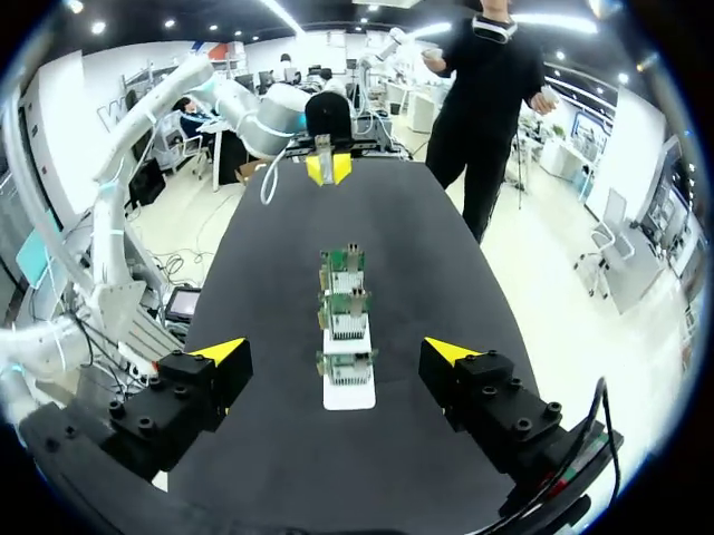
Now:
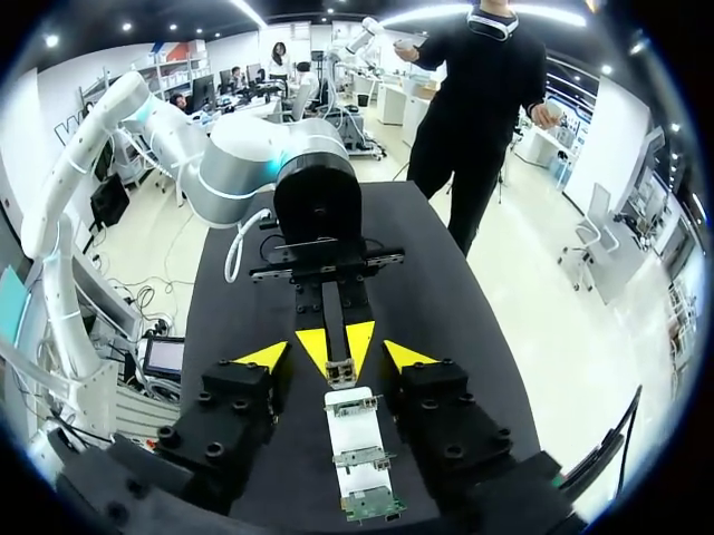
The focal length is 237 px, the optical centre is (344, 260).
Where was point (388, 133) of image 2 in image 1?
[417, 140]
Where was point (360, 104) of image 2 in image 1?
[393, 112]
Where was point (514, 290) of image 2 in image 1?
[528, 288]
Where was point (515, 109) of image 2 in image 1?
[518, 104]
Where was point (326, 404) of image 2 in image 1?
[325, 297]
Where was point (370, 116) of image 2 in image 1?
[401, 124]
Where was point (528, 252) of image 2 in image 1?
[544, 255]
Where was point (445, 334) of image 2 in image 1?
[437, 263]
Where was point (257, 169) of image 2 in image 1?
[296, 117]
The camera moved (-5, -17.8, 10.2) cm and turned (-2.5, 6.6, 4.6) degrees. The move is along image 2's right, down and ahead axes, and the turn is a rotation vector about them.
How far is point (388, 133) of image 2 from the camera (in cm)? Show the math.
Match in image 1: (417, 140)
Lens distortion: too large to triangulate
Depth ≈ 314.4 cm
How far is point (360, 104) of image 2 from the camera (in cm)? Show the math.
Match in image 1: (393, 112)
Lens distortion: too large to triangulate
Depth ≈ 412.9 cm
